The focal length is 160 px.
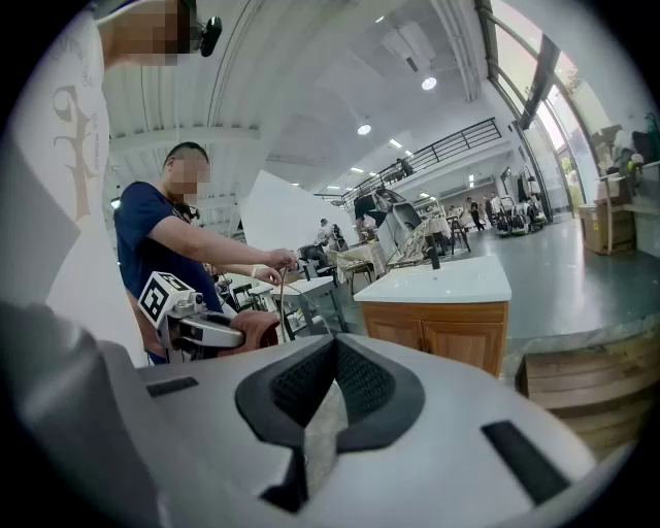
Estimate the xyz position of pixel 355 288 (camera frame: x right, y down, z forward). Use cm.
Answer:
(33.2, 42.8, 242.2)

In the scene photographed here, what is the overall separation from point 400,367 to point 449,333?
21.82 inches

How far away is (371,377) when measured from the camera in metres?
0.065

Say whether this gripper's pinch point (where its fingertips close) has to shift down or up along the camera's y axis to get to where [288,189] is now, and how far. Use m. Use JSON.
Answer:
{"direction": "up", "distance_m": 2.142}

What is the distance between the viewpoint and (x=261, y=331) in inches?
7.32

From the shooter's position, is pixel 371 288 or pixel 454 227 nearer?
pixel 371 288

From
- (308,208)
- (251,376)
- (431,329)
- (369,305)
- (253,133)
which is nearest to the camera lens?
(251,376)

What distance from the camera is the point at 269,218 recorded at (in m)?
3.520

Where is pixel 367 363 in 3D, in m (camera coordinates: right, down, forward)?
(0.017, 0.052, 0.069)

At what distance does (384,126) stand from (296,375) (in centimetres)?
609.7

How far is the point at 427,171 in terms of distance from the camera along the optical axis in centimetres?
449.9

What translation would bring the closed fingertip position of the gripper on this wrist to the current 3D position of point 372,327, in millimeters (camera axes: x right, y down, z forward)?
(189, 260, 586)

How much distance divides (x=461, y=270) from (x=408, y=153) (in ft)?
20.761

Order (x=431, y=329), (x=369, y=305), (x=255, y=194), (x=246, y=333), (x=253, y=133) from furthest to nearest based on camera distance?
1. (x=255, y=194)
2. (x=253, y=133)
3. (x=369, y=305)
4. (x=431, y=329)
5. (x=246, y=333)

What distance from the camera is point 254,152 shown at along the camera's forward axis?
1.854m

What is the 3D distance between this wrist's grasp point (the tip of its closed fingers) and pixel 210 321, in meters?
0.228

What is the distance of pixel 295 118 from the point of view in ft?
9.871

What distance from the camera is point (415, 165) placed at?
4.849m

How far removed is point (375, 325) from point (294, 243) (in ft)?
11.379

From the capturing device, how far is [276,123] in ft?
4.712

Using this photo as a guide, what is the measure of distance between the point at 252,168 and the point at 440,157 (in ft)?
18.639

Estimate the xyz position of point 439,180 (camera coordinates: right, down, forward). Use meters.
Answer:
(3.661, -2.785, 4.449)

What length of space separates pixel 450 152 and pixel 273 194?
18.648ft

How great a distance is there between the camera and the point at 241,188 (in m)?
2.698

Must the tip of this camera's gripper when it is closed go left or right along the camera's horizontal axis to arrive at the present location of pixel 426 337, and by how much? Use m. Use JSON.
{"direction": "right", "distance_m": 0.350}

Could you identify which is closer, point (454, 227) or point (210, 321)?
point (210, 321)
